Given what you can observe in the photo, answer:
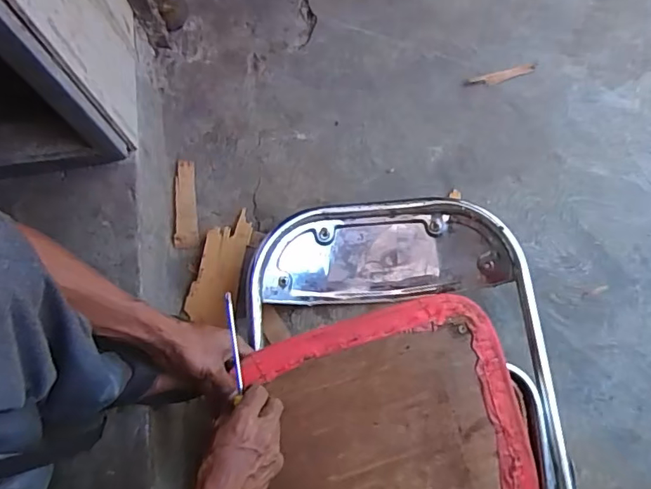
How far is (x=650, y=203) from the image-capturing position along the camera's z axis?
33.27 inches

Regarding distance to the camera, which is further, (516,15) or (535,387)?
(516,15)

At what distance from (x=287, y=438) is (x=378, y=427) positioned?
11.5 cm

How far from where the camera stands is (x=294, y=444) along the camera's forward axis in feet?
2.019

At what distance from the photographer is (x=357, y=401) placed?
63.0 cm

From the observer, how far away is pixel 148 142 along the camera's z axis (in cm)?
80.5

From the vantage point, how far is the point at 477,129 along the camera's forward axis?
2.900 ft

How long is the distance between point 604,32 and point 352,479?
91.7 centimetres

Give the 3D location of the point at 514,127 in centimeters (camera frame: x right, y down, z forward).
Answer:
(33.6, -20.8, 88.9)

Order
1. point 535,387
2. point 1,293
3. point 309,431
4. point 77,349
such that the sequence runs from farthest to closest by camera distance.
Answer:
1. point 535,387
2. point 309,431
3. point 77,349
4. point 1,293

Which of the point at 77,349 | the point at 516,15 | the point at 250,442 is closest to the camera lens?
the point at 77,349

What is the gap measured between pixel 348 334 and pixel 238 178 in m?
0.364

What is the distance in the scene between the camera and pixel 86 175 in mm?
709

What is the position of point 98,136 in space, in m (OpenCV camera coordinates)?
(-0.294, -0.139, 0.654)

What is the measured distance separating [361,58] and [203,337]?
602mm

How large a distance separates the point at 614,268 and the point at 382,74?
1.705 feet

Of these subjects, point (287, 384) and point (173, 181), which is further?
point (173, 181)

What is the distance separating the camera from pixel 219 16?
939 mm

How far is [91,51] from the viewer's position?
2.020ft

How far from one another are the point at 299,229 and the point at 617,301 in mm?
522

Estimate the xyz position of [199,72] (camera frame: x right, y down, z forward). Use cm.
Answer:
(-22.5, -30.7, 90.1)

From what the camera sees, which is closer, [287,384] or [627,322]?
[287,384]

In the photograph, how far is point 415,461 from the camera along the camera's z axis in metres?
0.638
